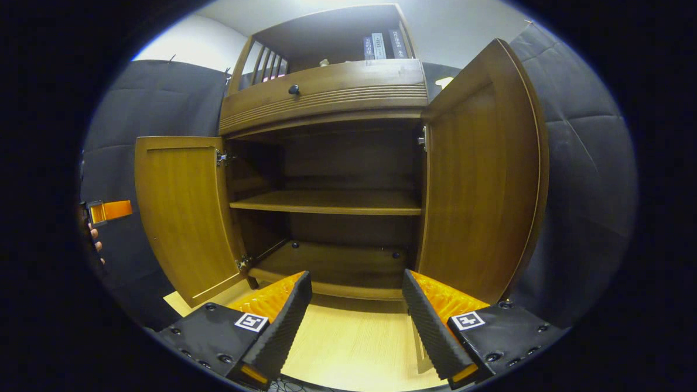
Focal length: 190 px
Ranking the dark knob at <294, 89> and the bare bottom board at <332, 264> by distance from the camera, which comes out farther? My answer is the bare bottom board.
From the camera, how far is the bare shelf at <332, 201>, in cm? Looks like 49.6 centimetres.
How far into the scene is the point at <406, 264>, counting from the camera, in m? It's 0.619 metres away.
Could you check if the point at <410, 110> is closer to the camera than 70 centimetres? Yes
